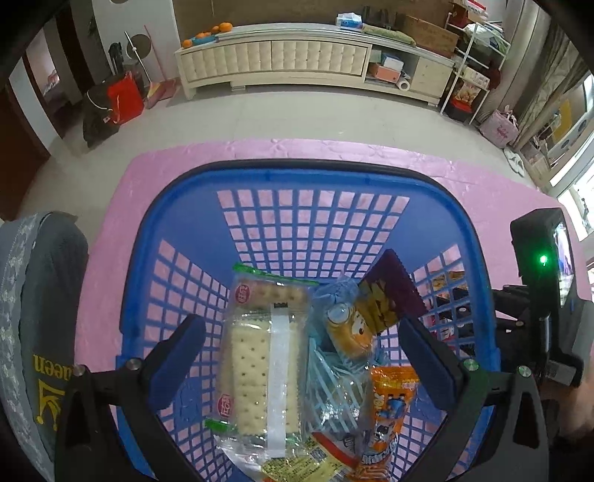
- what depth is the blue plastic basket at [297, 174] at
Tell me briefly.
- 111 mm.
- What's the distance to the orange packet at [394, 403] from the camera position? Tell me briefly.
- Roughly 115 mm from the viewpoint.
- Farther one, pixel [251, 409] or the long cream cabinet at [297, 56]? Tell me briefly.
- Farther: the long cream cabinet at [297, 56]
